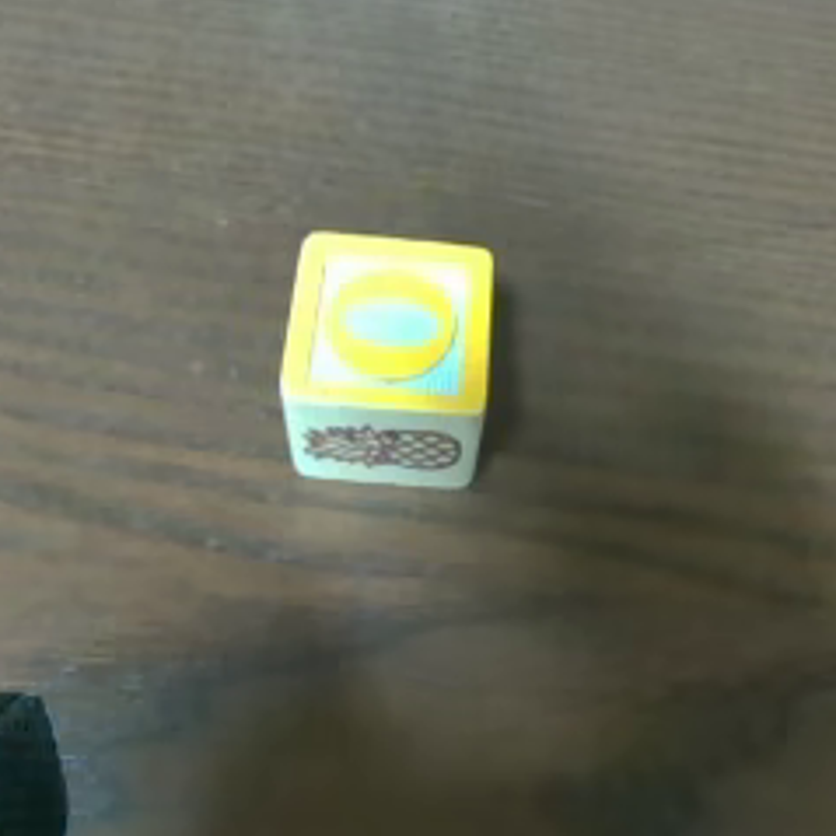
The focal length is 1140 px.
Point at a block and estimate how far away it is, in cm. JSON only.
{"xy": [390, 341], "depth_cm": 17.1}
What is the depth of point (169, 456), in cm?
18.8
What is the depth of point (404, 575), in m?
0.184
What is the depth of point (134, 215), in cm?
20.9
